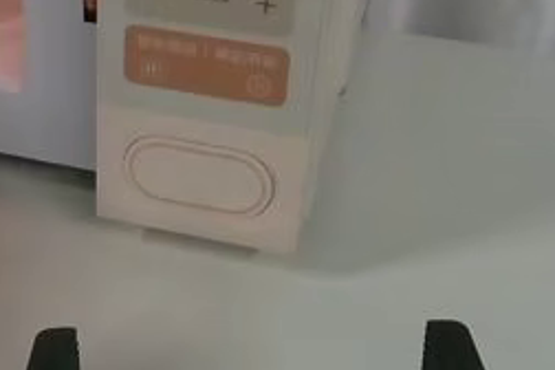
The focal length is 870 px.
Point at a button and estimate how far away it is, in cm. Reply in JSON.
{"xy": [201, 181], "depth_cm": 32.7}
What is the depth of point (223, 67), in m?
0.304
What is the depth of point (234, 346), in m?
0.308
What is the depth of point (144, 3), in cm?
30.0
